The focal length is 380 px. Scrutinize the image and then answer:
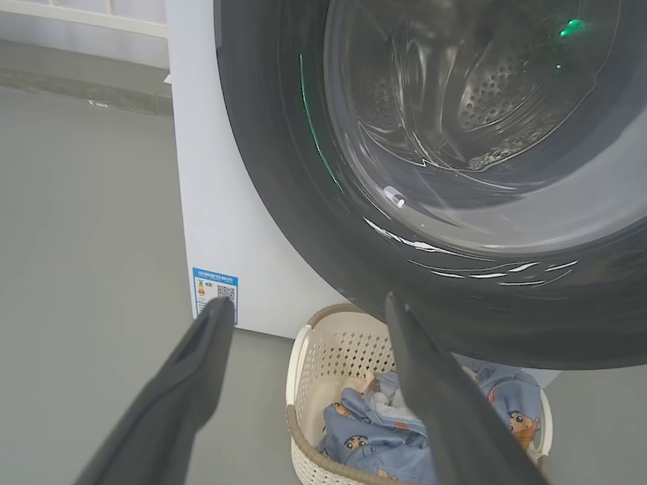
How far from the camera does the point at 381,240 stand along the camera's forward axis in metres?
0.449

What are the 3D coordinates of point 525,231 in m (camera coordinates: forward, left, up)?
(0.444, -0.229, 0.013)

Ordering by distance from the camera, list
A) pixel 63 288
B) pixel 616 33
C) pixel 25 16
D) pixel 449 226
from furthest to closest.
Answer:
pixel 25 16 → pixel 63 288 → pixel 449 226 → pixel 616 33

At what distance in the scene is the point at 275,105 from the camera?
0.369m

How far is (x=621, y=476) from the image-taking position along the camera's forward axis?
548 mm

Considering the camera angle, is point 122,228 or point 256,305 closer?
point 256,305

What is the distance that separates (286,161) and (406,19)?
174 millimetres

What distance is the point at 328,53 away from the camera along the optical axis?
361 mm

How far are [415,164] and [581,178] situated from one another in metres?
0.175

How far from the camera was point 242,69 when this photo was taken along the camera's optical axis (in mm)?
343

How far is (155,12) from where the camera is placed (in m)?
1.034

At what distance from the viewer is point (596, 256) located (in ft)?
1.332

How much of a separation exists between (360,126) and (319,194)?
3.30 inches

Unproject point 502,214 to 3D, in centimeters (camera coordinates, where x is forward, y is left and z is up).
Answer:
(44.9, -20.5, 3.2)

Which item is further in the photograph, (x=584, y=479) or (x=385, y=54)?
(x=584, y=479)

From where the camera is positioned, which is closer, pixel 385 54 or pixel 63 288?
pixel 385 54

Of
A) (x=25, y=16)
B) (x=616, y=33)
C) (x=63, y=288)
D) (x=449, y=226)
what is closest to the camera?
(x=616, y=33)

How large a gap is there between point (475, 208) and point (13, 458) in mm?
618

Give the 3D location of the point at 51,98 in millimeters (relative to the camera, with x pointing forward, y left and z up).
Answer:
(1187, 850, 451)

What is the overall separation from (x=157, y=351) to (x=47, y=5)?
3.530ft

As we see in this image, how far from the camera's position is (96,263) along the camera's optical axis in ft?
2.306

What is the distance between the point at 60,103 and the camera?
46.11 inches

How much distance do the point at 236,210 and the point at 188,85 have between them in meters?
0.151
